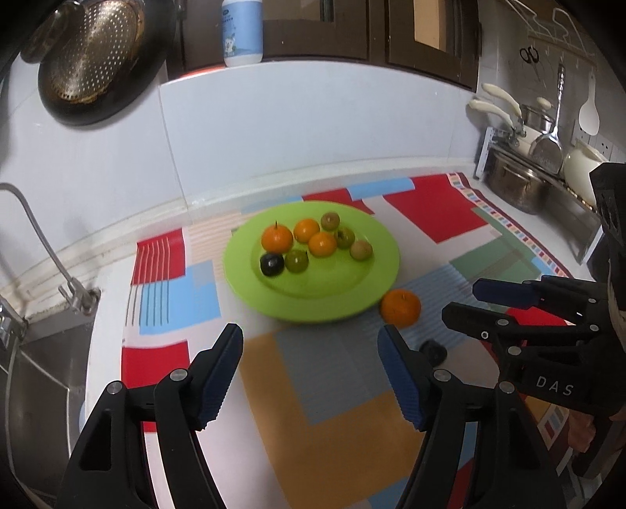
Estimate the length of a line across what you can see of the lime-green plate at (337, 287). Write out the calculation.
Actual span ≈ 21.1 cm
Edges: (223, 261), (399, 261)
Span in pixels = 399 − 223 = 176 px
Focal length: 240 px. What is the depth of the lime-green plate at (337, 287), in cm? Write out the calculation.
Depth = focal length × actual span ÷ span in pixels = 240 × 21.1 ÷ 176 = 28.8 cm
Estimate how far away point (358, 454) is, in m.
0.144
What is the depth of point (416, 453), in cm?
13.8
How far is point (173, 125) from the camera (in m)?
0.253
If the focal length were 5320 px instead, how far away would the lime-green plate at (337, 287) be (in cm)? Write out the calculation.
Depth = focal length × actual span ÷ span in pixels = 5320 × 21.1 ÷ 176 = 637.8 cm
